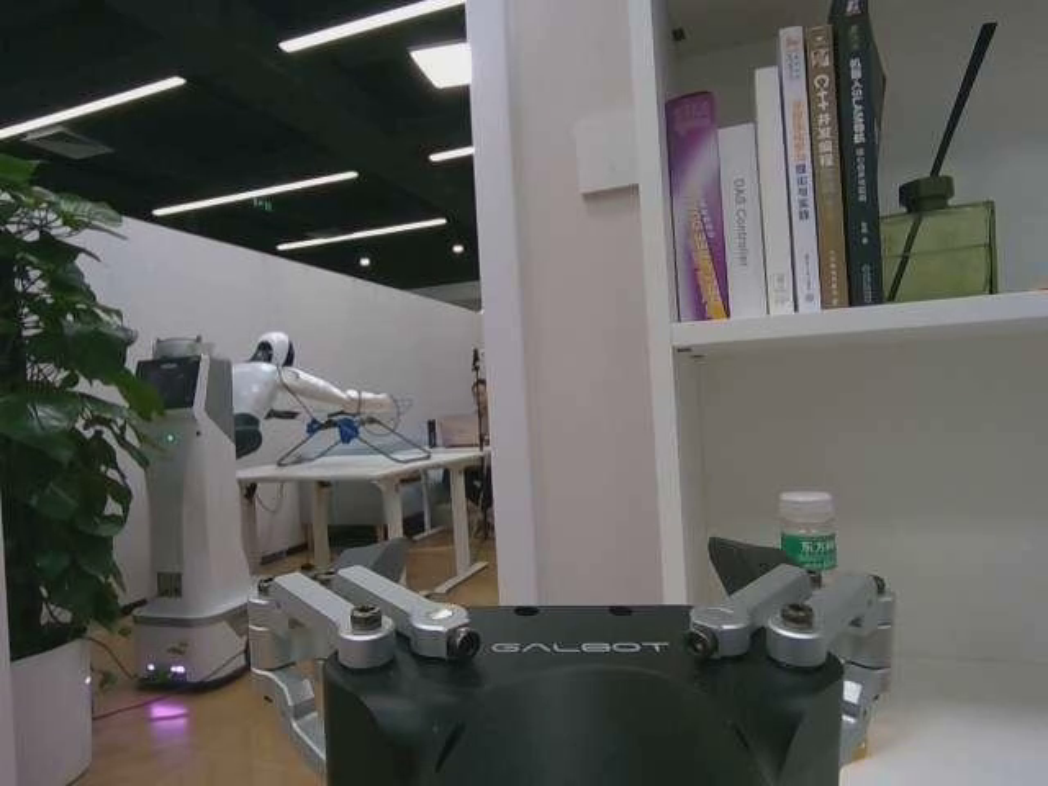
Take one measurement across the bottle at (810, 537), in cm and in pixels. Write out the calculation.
True span ~ 3.9 cm
Edge pixels: (781, 539), (834, 537)
Span in pixels = sqrt((834 - 781)**2 + (539 - 537)**2) = 53 px
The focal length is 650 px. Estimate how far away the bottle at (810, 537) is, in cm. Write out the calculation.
Distance = focal length * true span / span in pixels = 650 * 3.9 / 53 = 47.8 cm
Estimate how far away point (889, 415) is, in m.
0.666
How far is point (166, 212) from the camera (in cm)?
706.7
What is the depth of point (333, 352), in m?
4.874
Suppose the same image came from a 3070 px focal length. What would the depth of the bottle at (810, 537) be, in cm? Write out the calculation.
Distance = focal length * true span / span in pixels = 3070 * 3.9 / 53 = 225.9 cm
